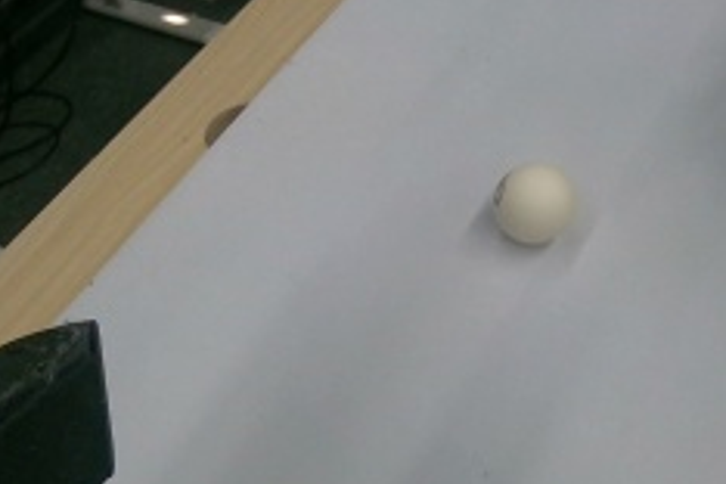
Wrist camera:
(1) Check whether the ball at (x=532, y=203) measures more than 2.4cm from side to side.
Solution: yep
